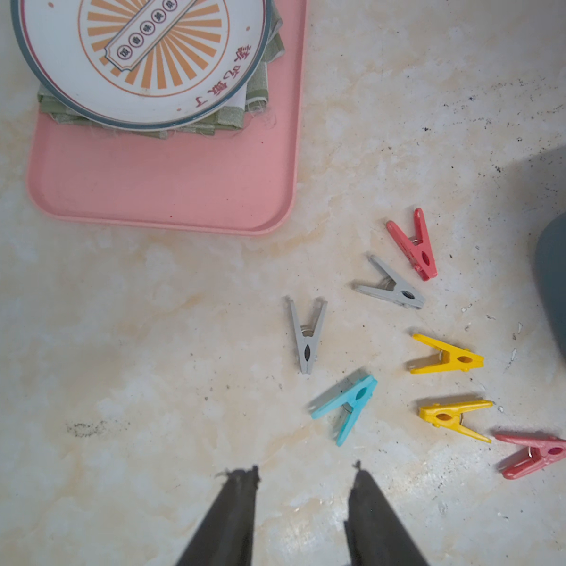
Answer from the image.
[request] What left-right and up-down translation of the end effector aligns it with the pink tray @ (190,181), leaving depth alone?
[reply] Left 3.3 inches, then up 1.9 inches.
[request] What left-right and up-down translation of the end effector aligns it with the red clothespin @ (417,248), leaving depth alone?
[reply] Right 4.0 inches, then up 0.2 inches.
[request] How far left/right must the TCP travel to sit in line with the teal-blue clothespin @ (357,395)?
[reply] Right 2.1 inches.
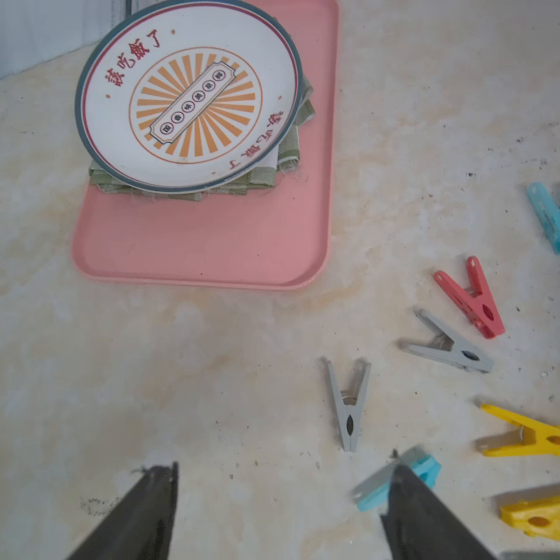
[request] What left-right and up-down translation of the end effector aligns it with the pink tray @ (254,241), leaving depth alone?
[reply] Left 0.4 inches, then up 0.3 inches.
[request] How far left/right must the TCP travel to sit in line with the red clothespin @ (474,302)?
[reply] Right 5.6 inches.
